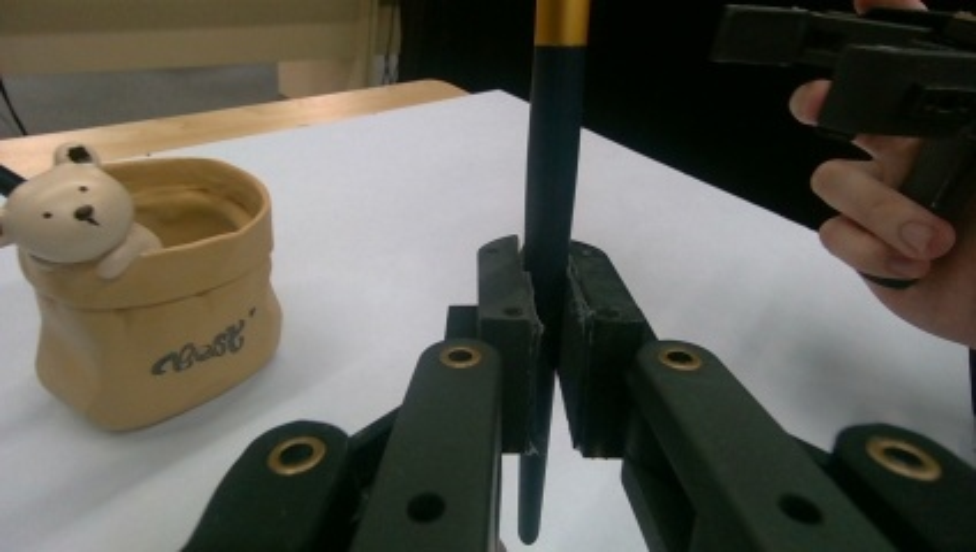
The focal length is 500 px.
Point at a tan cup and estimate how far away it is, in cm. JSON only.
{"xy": [159, 334], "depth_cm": 16.6}
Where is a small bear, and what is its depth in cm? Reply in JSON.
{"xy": [70, 224], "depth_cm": 13.0}
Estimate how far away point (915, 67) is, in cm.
13.7
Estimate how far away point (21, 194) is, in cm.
12.9
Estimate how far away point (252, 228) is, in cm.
17.6
